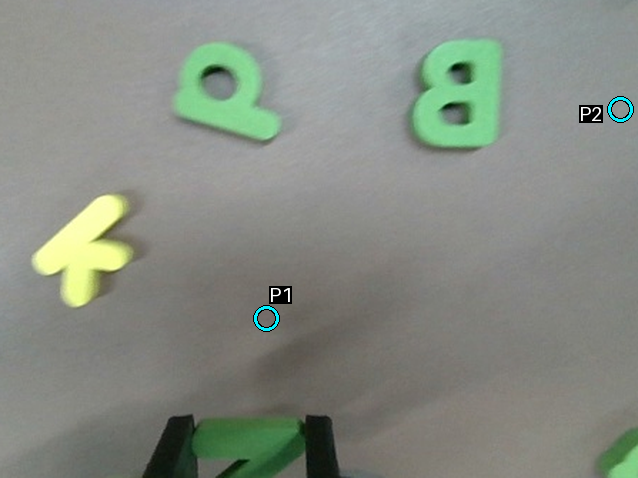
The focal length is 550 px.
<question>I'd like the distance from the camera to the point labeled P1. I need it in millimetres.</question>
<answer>181</answer>
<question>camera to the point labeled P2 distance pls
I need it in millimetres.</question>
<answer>176</answer>
